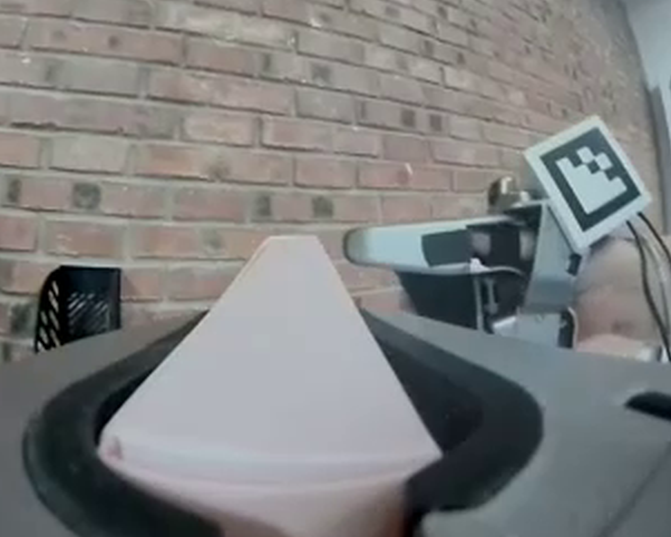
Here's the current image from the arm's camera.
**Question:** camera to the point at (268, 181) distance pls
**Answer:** Estimated at 49.9 cm.

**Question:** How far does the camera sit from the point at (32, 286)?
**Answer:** Roughly 35.7 cm from the viewpoint.

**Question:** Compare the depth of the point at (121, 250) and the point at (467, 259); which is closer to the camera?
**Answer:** It looks like the point at (467, 259) is nearer.

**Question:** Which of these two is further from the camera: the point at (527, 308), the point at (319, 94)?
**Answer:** The point at (319, 94) is deeper.

